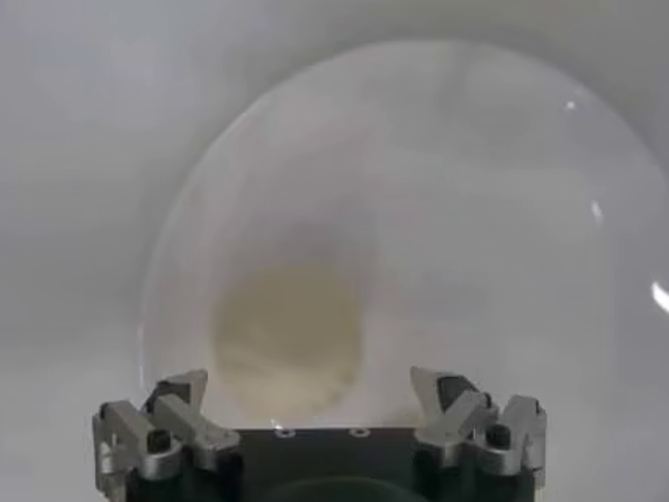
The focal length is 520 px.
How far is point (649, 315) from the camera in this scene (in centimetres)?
31.4

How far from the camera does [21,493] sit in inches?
9.88

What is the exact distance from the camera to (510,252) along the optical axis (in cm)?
30.6

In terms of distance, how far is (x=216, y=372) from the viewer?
257 millimetres

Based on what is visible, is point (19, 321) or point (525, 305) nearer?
point (19, 321)

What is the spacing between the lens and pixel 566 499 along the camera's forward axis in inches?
12.11

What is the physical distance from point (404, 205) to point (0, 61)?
223 millimetres

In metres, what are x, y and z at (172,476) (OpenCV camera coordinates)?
(-0.045, 0.062, 0.137)

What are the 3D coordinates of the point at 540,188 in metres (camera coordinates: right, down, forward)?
(0.115, -0.035, 0.304)

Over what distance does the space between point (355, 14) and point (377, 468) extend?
0.236m

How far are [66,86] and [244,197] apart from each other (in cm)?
10.9

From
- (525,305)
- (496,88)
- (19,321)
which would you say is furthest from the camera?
(525,305)

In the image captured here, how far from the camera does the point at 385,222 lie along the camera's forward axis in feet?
0.944

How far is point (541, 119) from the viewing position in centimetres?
28.9

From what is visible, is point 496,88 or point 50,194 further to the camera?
point 496,88

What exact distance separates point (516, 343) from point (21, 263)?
0.277 meters

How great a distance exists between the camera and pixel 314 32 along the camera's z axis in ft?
0.923

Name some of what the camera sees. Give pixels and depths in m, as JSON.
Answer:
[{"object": "bun", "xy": [286, 335], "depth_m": 0.261}, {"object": "plate", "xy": [533, 200], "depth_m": 0.306}]
